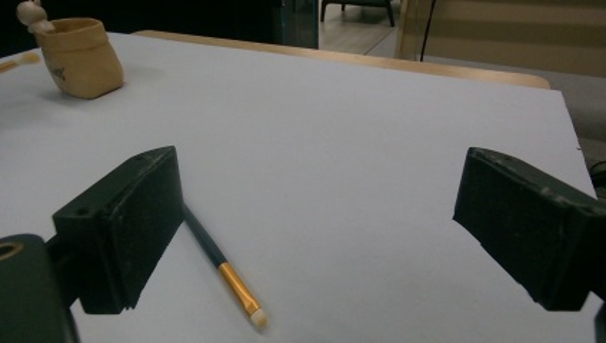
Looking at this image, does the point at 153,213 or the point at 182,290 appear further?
the point at 182,290

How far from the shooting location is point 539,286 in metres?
0.071

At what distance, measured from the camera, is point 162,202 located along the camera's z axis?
0.082 m

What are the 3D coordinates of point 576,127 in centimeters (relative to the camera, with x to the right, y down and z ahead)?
(137.4, -21.6, 154.4)

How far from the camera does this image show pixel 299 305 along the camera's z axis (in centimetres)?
16.2

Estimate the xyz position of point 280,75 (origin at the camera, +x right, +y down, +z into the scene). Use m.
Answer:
(-0.029, -0.129, 0.416)

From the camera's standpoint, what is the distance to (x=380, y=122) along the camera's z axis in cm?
30.6

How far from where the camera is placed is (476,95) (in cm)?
34.4

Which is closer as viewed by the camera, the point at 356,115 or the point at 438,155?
the point at 438,155

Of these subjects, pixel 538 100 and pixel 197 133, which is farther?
pixel 538 100

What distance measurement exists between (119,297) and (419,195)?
199mm

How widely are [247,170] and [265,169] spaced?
0.014m

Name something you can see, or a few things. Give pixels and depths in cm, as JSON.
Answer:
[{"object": "cup", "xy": [79, 57], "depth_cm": 35.0}]

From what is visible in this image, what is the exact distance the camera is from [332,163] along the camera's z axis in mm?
257

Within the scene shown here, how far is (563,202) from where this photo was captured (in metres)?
0.064

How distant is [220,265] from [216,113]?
0.202m

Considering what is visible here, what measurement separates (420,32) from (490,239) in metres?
1.588

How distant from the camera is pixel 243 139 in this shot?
11.56 inches
